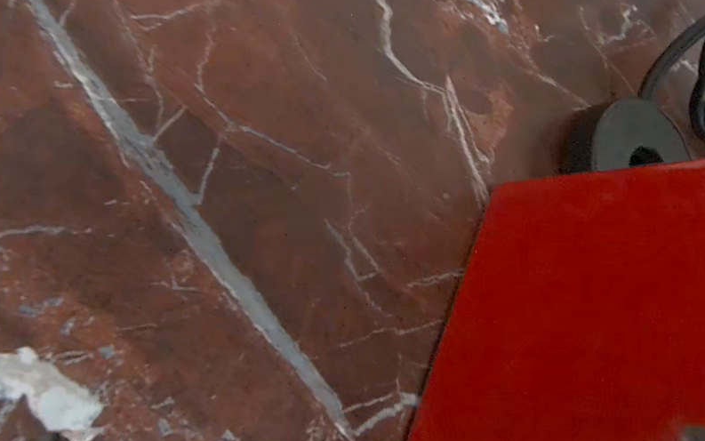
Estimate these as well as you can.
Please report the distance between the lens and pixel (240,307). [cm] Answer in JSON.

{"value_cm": 18.6}

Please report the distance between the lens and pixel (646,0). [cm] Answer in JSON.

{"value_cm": 27.6}

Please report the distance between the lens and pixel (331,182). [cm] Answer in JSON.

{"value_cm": 20.1}

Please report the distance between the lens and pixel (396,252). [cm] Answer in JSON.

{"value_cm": 21.0}

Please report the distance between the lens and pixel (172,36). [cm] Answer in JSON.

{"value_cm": 18.2}

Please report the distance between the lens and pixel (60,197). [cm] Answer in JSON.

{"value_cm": 16.8}

